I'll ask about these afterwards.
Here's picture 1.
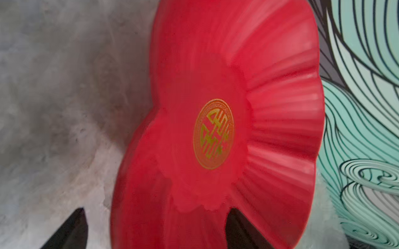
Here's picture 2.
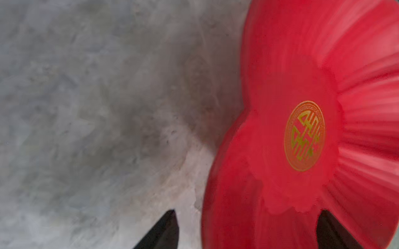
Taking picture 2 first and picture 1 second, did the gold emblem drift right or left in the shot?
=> Left.
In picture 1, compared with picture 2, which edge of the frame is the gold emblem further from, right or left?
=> Right.
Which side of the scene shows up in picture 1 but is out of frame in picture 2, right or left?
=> Right.
